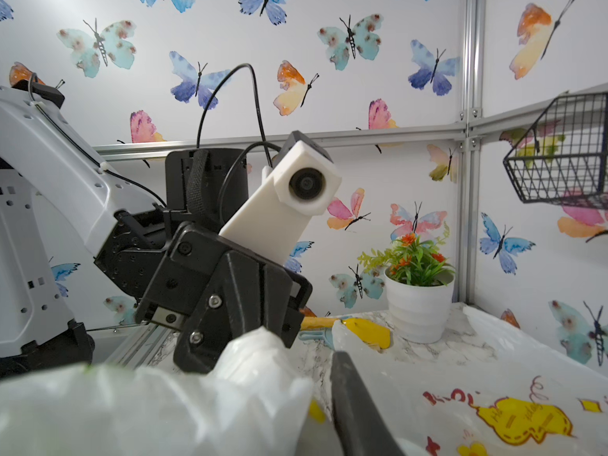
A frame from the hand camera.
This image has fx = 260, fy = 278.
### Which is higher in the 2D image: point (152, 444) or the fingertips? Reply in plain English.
In the 2D image, the fingertips appear higher than point (152, 444).

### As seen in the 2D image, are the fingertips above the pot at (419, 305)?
No.

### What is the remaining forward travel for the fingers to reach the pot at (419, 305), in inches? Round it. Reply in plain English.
For the fingertips to be even with the pot at (419, 305), the arm must advance 12in.

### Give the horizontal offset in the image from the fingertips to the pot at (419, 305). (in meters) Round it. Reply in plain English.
To line the gripper up with the pot at (419, 305), it needs to move 0.22m to the right.

